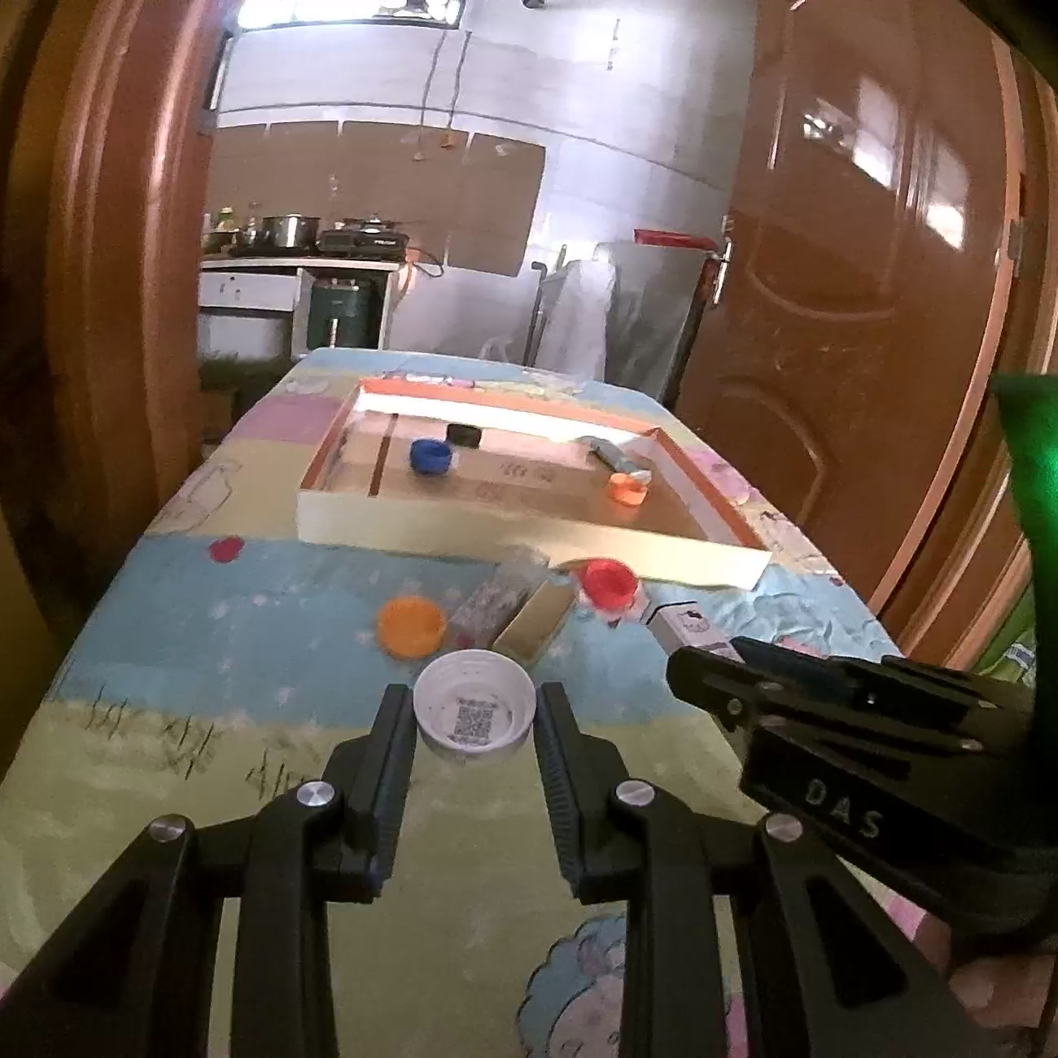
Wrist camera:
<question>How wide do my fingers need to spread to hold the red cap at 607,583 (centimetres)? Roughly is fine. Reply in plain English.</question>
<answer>For the red cap at 607,583, the width is 4 cm.</answer>
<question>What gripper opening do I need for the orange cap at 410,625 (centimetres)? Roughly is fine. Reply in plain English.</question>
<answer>The width of the orange cap at 410,625 is 3 cm.</answer>
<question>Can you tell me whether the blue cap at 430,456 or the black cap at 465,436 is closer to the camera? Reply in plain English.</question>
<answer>Between the blue cap at 430,456 and the black cap at 465,436, the one more in the foreground is the blue cap.</answer>
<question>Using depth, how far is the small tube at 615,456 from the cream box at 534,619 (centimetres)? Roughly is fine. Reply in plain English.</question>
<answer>Measured in 3D, the distance from the small tube to the cream box is 25 cm.</answer>
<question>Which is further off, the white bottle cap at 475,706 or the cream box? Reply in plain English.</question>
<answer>For the white bottle cap at 475,706 versus the cream box, the deeper object is the cream box.</answer>
